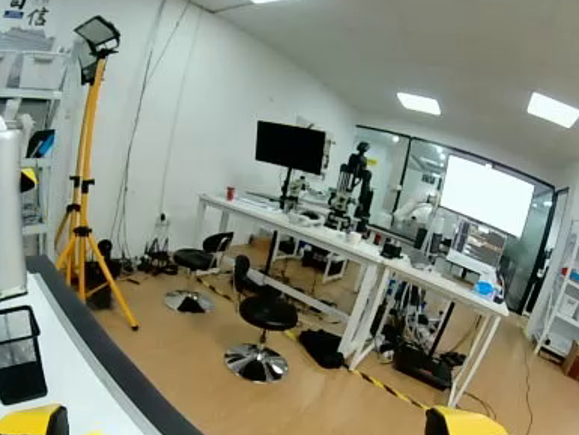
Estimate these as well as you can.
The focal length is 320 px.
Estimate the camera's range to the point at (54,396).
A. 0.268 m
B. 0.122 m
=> A. 0.268 m
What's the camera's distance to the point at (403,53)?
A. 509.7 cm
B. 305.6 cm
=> B. 305.6 cm
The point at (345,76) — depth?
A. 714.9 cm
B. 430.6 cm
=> B. 430.6 cm
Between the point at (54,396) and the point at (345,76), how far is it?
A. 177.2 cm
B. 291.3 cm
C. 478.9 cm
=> C. 478.9 cm
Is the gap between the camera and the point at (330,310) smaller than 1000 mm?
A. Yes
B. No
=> B. No
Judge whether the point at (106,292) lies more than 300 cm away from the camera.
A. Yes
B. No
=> B. No
